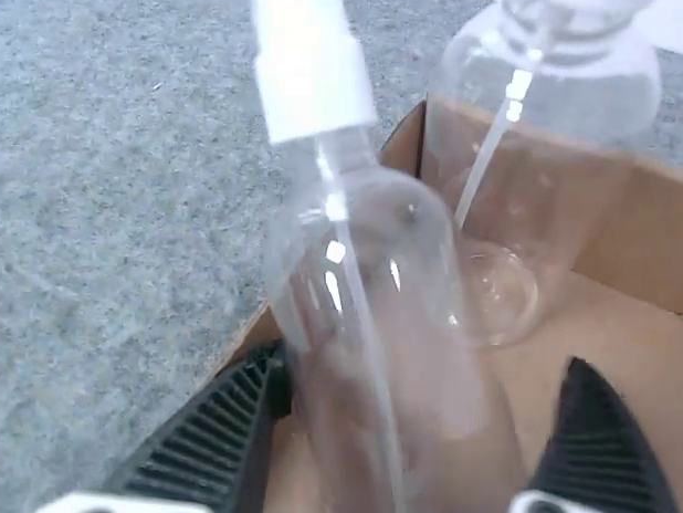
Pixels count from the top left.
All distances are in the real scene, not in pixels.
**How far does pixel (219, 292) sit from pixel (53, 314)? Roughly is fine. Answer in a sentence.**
The actual distance between pixel (53, 314) and pixel (219, 292) is close to 6 centimetres.

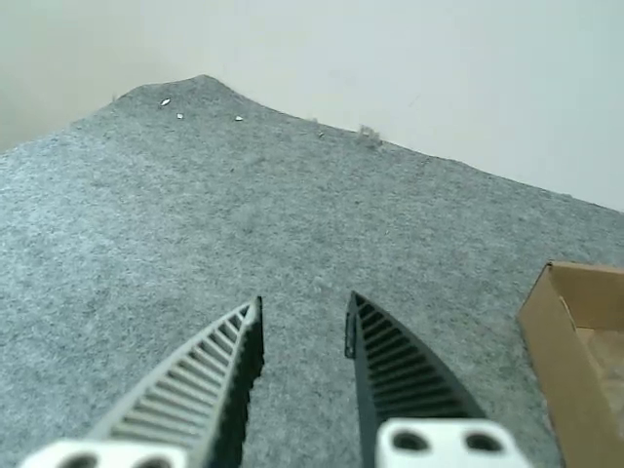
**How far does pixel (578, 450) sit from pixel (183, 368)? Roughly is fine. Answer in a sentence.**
The actual distance between pixel (183, 368) and pixel (578, 450) is close to 19 centimetres.

